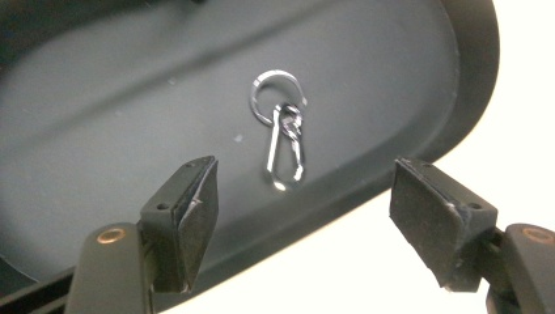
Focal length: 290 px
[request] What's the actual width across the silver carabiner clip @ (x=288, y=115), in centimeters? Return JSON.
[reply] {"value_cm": 1.8}
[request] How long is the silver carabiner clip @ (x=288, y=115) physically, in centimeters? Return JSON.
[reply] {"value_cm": 5.0}
